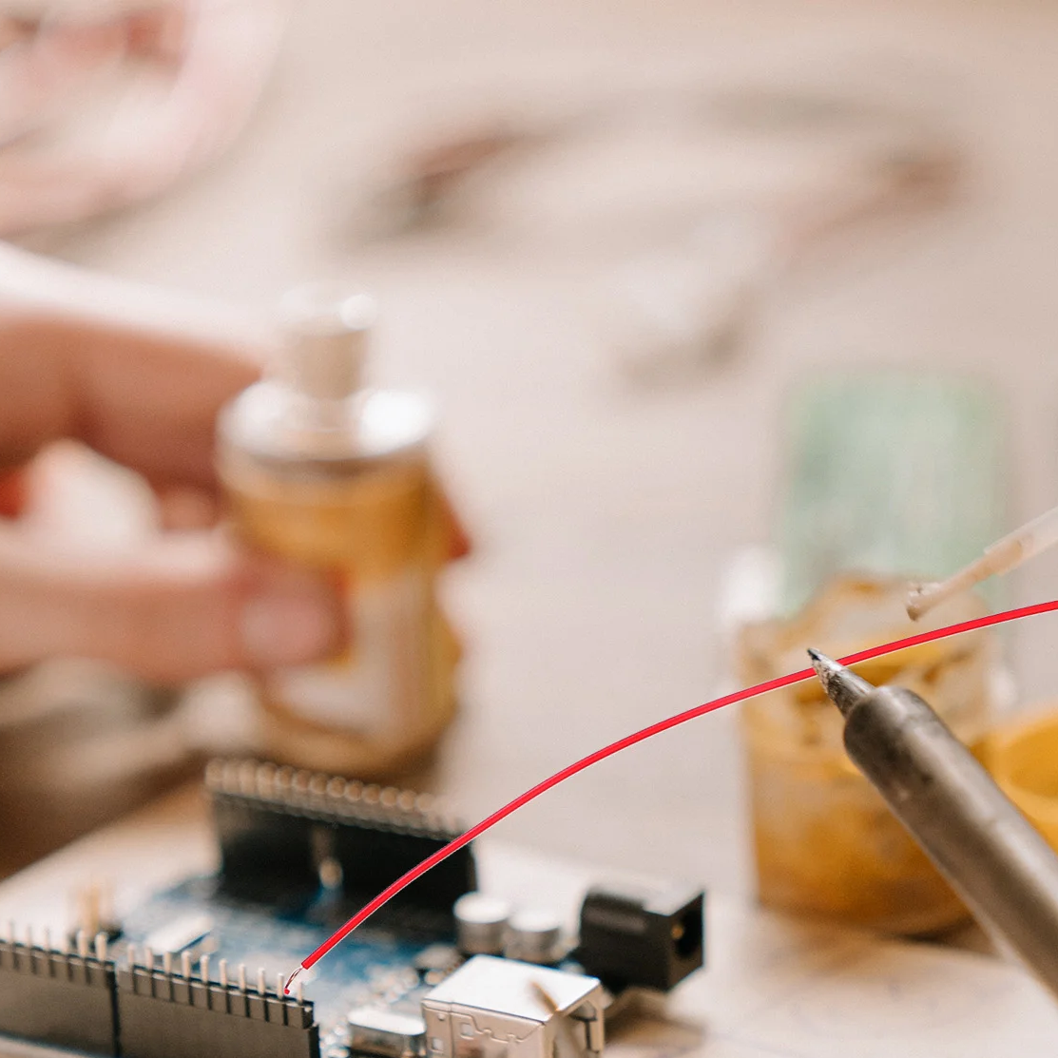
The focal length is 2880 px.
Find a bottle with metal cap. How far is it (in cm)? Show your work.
Location: (352, 532)
Endpoints: (311, 286), (379, 770)
Span in pixels = sqrt((379 - 311)^2 + (770 - 286)^2) = 489 px
Real span: about 6.3 cm
Depth = focal length * real span / span in pixels = 2880 * 6.3 / 489 = 37.1 cm
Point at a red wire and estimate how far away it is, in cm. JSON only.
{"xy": [805, 674], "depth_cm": 30.4}
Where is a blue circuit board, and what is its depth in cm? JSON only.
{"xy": [326, 986], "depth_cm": 31.7}
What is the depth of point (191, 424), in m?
0.410
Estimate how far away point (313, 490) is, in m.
0.367
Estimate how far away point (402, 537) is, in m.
0.373
